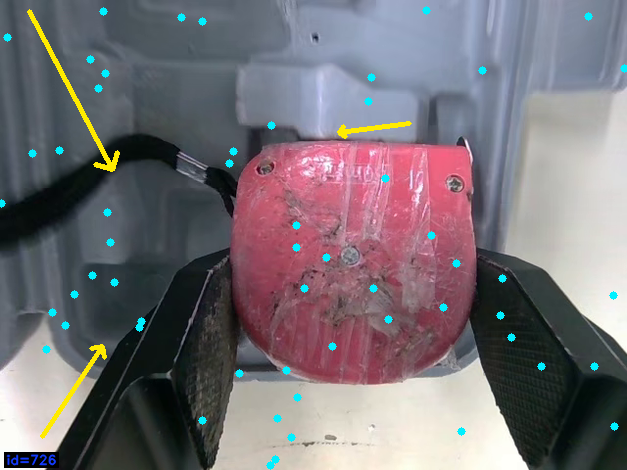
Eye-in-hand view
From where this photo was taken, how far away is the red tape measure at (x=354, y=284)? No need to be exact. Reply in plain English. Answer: I'd say 3 inches.
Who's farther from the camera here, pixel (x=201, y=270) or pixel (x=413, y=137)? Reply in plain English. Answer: Pixel (x=413, y=137) is further.
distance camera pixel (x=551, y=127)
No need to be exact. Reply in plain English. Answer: It's roughly 5 inches from the lens.
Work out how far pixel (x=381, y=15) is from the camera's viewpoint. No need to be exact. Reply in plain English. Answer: Its depth is about 4 inches.
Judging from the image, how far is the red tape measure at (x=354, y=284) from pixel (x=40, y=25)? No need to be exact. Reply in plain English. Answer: Somewhere around 4 inches.
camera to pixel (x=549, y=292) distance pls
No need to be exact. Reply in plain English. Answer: Depth: 3 inches.
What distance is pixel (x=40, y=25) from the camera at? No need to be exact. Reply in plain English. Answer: It's roughly 3 inches from the lens.
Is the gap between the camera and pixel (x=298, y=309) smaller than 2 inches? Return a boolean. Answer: False
